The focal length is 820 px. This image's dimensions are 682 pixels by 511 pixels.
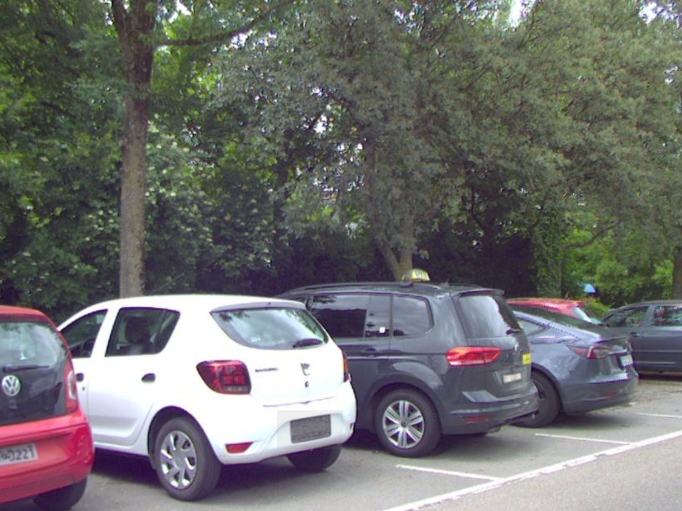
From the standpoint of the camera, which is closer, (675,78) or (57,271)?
(57,271)

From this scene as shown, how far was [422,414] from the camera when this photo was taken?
7.87 meters

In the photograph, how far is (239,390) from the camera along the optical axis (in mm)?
5933

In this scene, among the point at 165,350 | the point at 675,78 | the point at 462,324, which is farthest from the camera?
the point at 675,78

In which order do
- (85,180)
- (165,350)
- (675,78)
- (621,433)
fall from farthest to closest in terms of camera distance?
(675,78) → (85,180) → (621,433) → (165,350)

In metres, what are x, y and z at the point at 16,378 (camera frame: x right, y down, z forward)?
(-2.03, 0.74, 4.90)

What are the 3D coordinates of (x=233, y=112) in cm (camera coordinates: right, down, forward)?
(-252, -318, 1896)

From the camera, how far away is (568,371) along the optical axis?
980 cm

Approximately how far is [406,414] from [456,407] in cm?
51

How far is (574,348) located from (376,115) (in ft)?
21.1

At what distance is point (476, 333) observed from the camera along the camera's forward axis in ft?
25.7

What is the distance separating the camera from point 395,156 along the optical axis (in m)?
14.9

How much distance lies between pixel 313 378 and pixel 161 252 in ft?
36.9

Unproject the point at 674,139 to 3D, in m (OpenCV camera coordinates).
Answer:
(8.26, -2.80, 22.19)

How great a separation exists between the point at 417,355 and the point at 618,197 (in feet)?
38.4

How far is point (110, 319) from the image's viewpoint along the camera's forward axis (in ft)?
22.4

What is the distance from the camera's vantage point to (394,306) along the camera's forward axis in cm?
825

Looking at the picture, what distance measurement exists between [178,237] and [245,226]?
298 centimetres

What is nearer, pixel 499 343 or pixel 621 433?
pixel 499 343

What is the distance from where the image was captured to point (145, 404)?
6301 mm

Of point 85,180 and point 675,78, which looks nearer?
point 85,180

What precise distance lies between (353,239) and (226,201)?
4.73 m

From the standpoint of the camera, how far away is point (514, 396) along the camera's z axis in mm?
7922
